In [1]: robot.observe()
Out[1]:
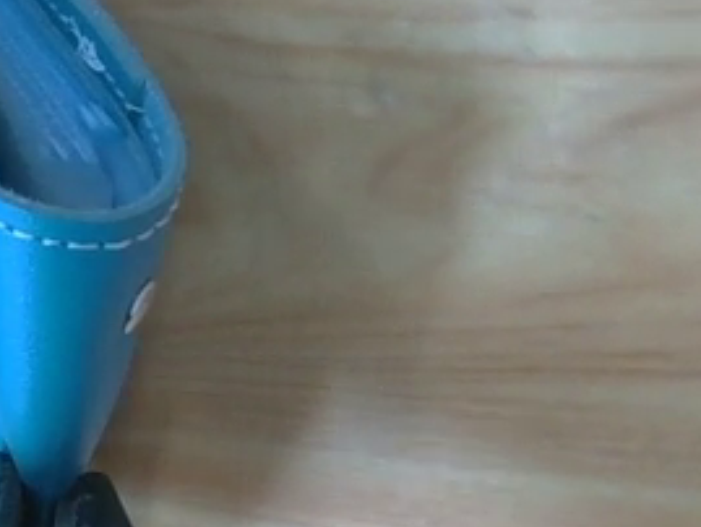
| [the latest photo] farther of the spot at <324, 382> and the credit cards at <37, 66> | The spot at <324, 382>. |
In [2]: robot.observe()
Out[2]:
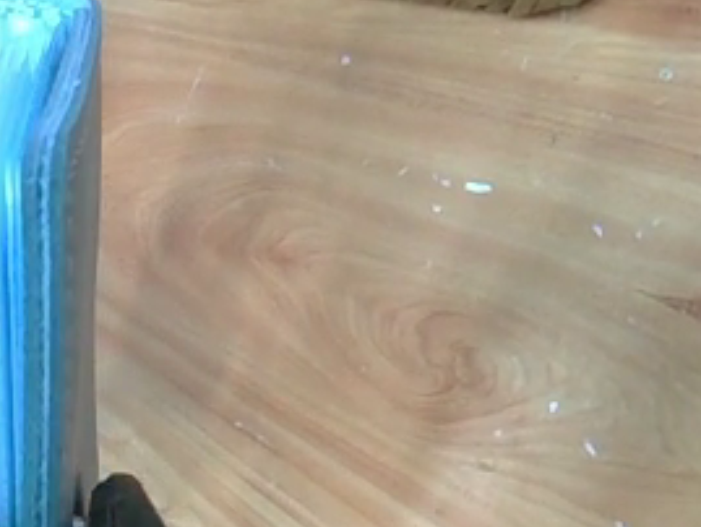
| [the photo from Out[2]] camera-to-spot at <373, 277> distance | 0.34 meters. |
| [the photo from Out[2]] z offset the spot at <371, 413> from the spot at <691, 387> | 0.05 meters. |
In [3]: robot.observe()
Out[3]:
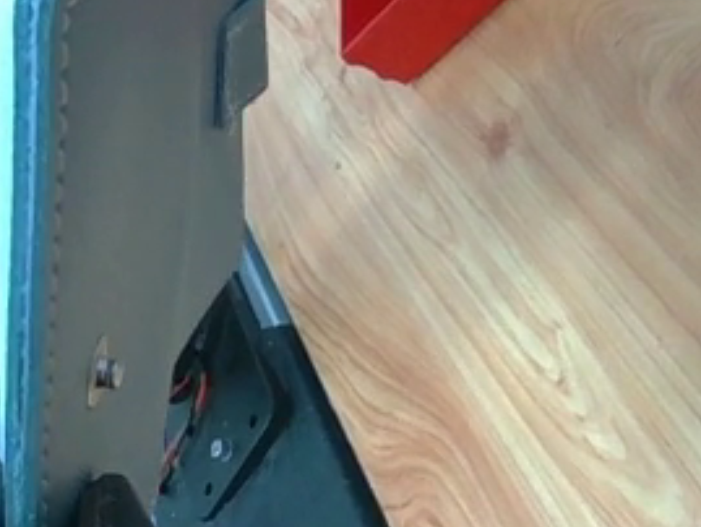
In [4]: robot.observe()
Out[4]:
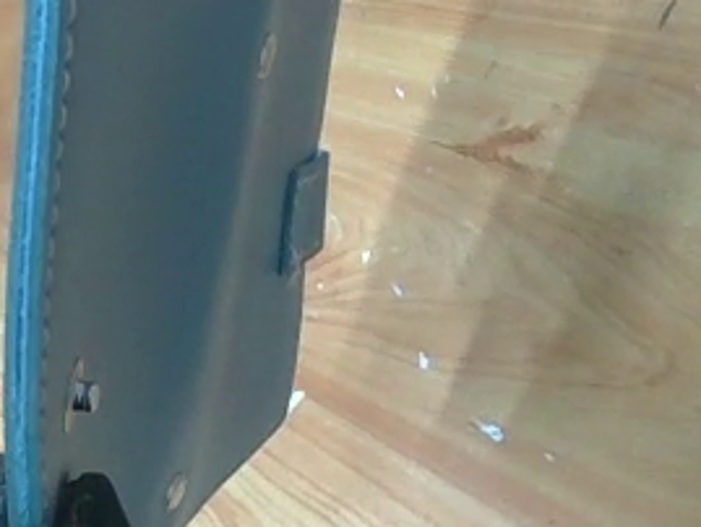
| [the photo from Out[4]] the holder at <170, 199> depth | 0.14 meters. |
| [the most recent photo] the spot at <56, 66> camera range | 0.11 meters. |
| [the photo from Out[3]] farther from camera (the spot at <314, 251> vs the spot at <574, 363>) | The spot at <314, 251>. |
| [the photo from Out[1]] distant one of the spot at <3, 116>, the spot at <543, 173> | The spot at <543, 173>. |
